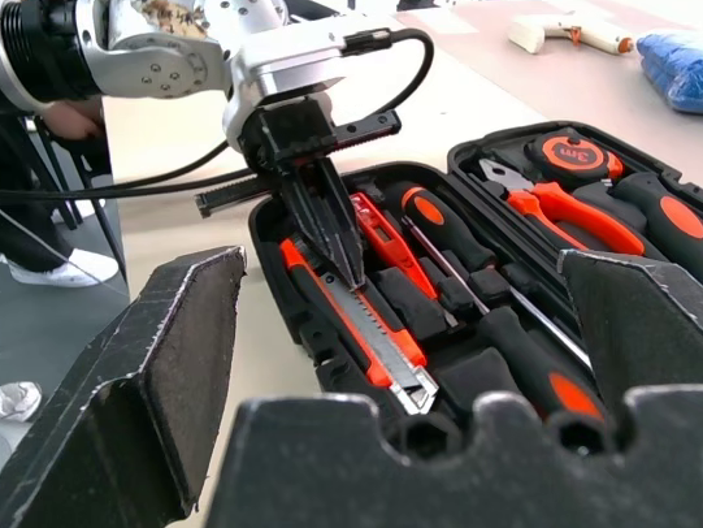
I want to know how far point (447, 245) is from the camera. 30.5 cm.
Estimate how far point (217, 312) lies from point (447, 245) in the physical scene. 23.4 cm.
Which one's further back, point (217, 312) or point (685, 251)? Point (685, 251).
is point (506, 99) nearer to camera compared to point (367, 354) No.
how far apart point (685, 251) and point (179, 411) 30.6 cm.
Report the point-to-point distance between point (556, 65) and point (367, 354). 49.5 cm.
Does the camera see point (179, 411) from a shorter distance than point (556, 65)? Yes.
